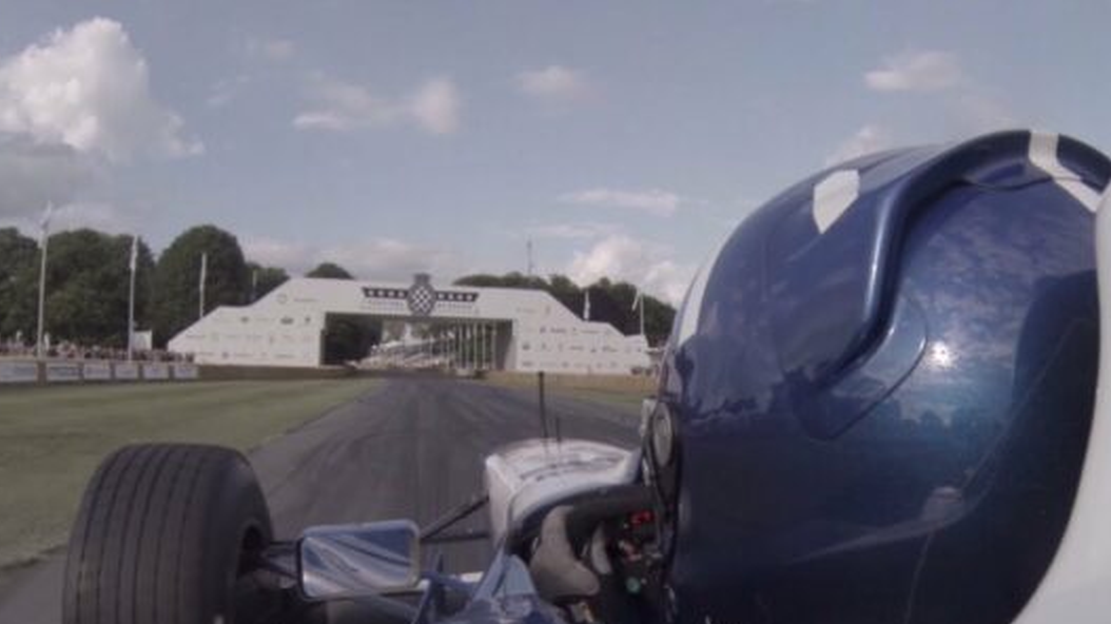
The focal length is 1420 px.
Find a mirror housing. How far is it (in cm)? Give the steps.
Location: (359, 559)
Edge pixels: (300, 568), (420, 551)
Apparent size = sqrt((420 - 300)^2 + (568 - 551)^2) = 121 px
Physical size: about 16.0 cm
Distance from the camera = focal length * physical size / apparent size = 1420 * 16.0 / 121 = 187.8 cm
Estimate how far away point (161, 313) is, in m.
2.352
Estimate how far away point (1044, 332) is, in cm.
131.2
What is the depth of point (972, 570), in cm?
131.7
